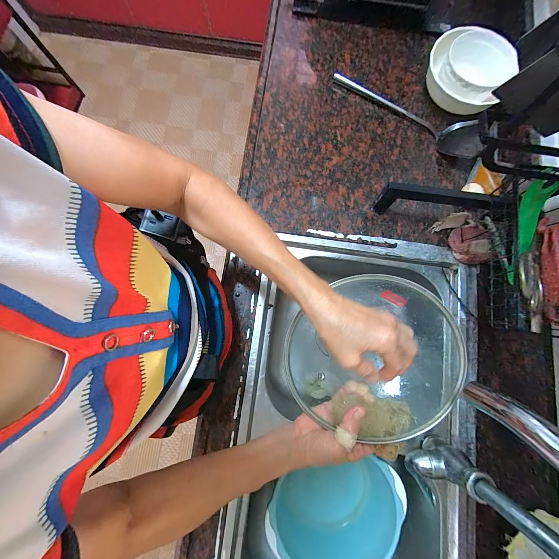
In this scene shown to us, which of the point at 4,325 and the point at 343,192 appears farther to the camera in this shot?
the point at 343,192

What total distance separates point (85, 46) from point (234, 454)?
2128 millimetres

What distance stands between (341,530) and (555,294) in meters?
0.616

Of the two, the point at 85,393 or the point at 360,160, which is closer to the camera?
the point at 85,393

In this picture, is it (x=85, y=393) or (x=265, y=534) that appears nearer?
(x=85, y=393)

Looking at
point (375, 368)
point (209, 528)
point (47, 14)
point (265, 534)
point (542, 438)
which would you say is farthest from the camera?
point (47, 14)

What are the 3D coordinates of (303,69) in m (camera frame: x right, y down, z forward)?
(0.059, -0.507, 0.613)

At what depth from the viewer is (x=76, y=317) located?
191 millimetres

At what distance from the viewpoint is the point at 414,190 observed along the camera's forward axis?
478mm

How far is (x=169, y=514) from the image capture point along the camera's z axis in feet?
0.922

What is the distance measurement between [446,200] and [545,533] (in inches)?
18.27

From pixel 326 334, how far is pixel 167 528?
27.7 centimetres

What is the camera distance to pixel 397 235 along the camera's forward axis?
0.544m

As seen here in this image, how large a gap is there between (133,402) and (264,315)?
0.308 metres

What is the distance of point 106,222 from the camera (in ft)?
0.677

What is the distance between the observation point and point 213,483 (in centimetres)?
30.0

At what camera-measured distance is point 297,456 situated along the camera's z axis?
12.28 inches

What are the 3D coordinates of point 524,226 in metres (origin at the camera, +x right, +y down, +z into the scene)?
(0.379, -0.082, 0.394)

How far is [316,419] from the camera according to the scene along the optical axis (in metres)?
0.340

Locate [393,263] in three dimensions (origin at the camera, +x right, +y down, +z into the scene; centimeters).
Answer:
(24.4, -3.3, 54.6)

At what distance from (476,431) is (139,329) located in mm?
605

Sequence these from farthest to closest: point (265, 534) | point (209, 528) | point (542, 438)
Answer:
point (265, 534), point (209, 528), point (542, 438)

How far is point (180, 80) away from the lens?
1531 mm
